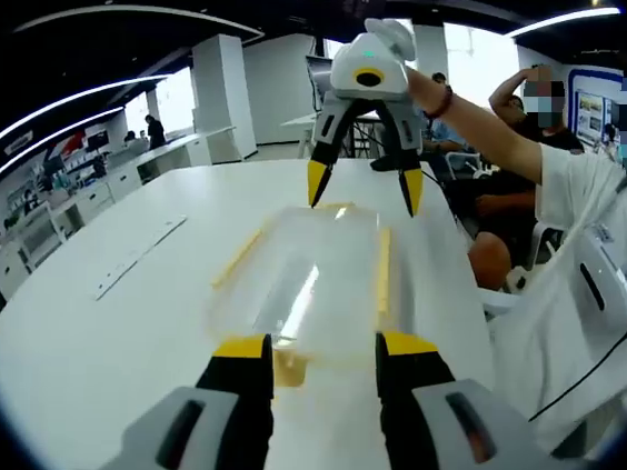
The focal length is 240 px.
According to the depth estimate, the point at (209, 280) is 0.3 meters from the camera.
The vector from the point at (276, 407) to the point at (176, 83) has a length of 5.9 meters.
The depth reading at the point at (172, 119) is 4.3 meters.
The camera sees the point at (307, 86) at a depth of 3.7 meters.
